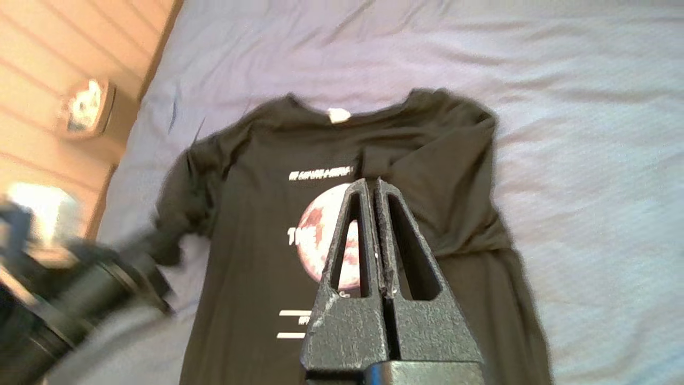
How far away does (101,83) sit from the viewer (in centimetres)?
110.4

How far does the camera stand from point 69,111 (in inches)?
43.91

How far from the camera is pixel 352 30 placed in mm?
578

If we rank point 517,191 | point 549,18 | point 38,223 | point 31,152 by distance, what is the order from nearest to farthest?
1. point 38,223
2. point 517,191
3. point 549,18
4. point 31,152

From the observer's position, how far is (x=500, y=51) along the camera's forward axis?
494 mm

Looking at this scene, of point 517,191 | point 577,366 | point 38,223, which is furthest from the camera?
point 517,191

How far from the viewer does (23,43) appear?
101.6cm

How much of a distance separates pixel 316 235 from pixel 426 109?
0.231 m

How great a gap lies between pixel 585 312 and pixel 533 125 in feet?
0.760

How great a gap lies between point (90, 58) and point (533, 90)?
1.406 m

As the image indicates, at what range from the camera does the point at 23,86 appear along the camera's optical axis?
1019 millimetres

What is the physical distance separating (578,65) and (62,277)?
0.625 meters

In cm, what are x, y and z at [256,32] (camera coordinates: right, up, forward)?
(-16.0, 29.7, 63.3)

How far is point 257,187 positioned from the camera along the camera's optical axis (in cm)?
50.3

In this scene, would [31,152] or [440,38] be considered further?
[31,152]

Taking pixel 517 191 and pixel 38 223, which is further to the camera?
pixel 517 191

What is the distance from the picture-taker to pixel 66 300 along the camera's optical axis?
0.894 feet

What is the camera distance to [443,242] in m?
0.410

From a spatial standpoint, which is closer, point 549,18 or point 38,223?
point 38,223

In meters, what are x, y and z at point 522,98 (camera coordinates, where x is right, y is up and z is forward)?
(0.243, 0.129, 0.463)

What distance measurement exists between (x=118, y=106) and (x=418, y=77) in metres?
1.053

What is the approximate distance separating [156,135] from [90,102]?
730 mm

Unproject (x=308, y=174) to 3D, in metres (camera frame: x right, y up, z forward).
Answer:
(-0.051, 0.028, 0.493)
